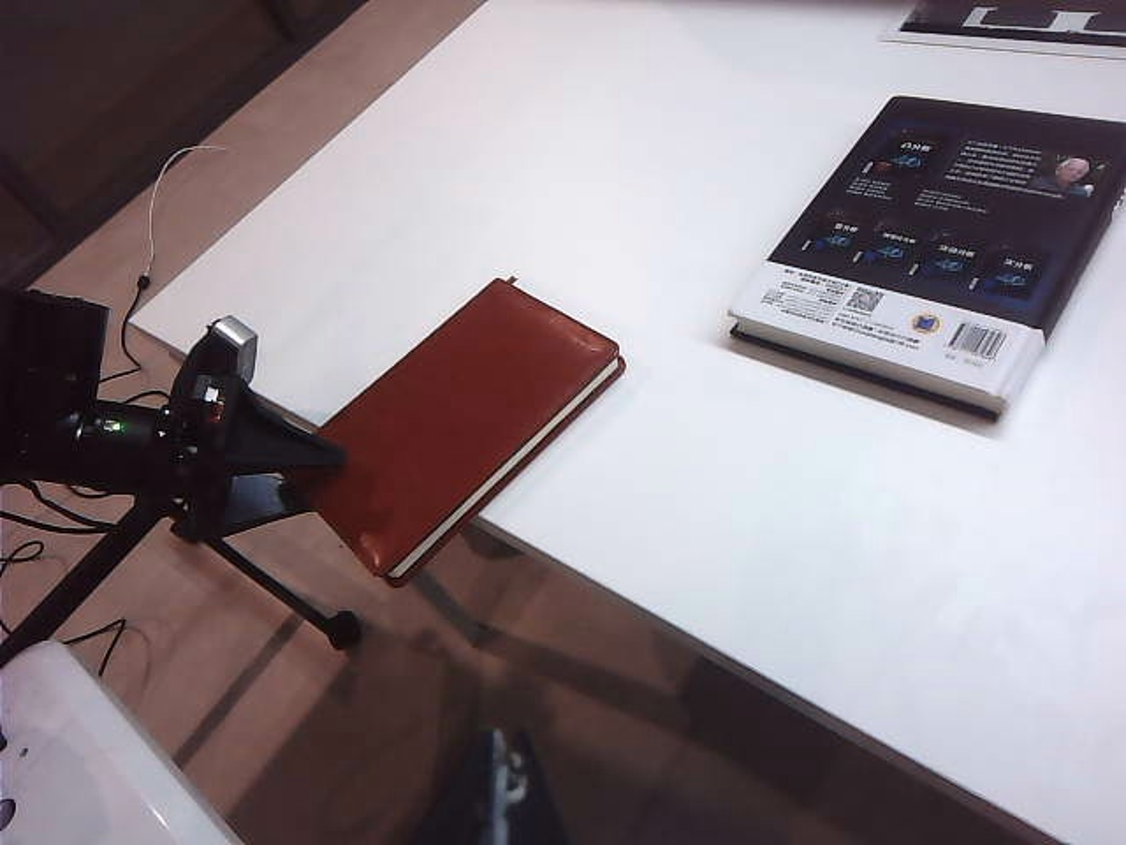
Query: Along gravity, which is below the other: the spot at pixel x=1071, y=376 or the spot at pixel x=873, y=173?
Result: spot at pixel x=1071, y=376
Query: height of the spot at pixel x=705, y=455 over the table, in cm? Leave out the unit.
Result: 0.0
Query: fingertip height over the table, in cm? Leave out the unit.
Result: 31.9
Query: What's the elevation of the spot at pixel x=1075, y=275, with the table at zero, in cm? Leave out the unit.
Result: 1.6
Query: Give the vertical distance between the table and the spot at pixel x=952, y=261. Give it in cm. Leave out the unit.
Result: 2.4
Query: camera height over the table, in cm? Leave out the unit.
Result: 41.1
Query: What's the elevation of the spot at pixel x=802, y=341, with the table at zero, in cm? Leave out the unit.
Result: 1.7
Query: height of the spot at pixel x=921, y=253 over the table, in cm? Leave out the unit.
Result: 2.4
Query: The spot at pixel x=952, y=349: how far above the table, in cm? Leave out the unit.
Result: 2.4
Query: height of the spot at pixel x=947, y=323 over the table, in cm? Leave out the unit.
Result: 2.4
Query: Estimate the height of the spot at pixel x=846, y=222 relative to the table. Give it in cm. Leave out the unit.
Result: 2.4
